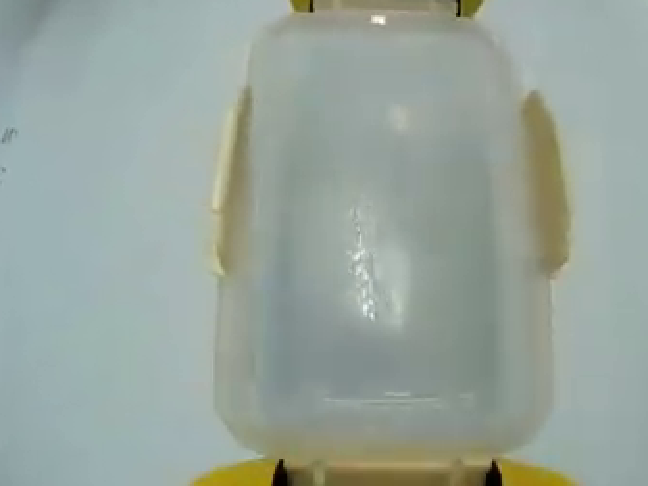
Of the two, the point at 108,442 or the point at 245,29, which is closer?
the point at 108,442

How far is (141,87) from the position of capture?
0.876ft

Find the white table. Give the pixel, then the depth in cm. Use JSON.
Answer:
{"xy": [68, 279], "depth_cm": 23.4}

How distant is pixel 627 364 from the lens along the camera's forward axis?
171 mm

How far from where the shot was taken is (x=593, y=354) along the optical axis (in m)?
0.176

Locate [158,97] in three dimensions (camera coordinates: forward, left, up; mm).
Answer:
(261, 120, 104)

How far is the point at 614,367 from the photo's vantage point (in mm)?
172

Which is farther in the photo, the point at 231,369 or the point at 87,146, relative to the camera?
the point at 87,146

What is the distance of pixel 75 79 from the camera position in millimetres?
287

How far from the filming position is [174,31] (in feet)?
0.918

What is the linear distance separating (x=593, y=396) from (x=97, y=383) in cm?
28.7

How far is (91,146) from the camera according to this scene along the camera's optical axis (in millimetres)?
260

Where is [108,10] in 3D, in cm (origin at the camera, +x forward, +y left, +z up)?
(31.0, 22.0, 22.7)

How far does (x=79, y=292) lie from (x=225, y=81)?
0.546 feet

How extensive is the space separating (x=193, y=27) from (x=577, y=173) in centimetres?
29.3

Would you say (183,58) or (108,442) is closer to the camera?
(108,442)

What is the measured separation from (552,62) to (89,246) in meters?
0.332

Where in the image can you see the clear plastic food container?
(385,241)

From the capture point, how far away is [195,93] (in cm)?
25.6
